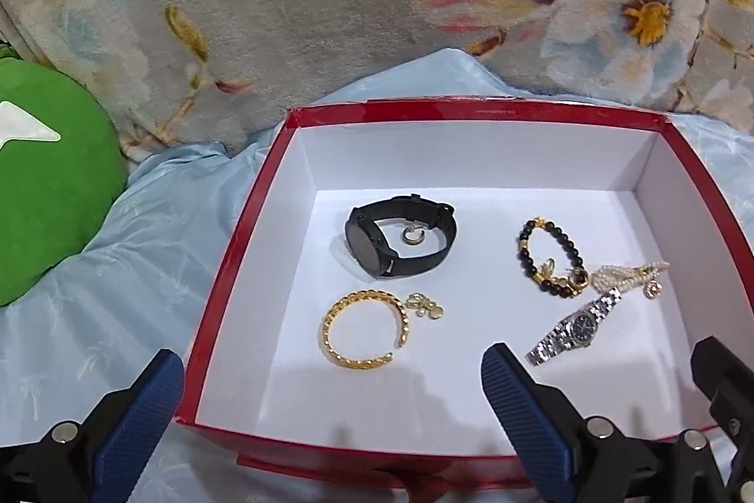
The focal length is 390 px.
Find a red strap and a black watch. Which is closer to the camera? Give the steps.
Red strap: pixel (425, 490), depth ~ 14.3 cm
Black watch: pixel (366, 240), depth ~ 26.6 cm
Comparison: 14.3 < 26.6
Answer: red strap
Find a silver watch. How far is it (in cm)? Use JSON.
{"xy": [579, 328], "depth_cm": 21.8}
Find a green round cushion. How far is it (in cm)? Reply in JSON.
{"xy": [23, 140], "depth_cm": 33.3}
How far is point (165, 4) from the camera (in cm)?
29.9
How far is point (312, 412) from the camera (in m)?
0.225
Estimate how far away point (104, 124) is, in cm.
41.7
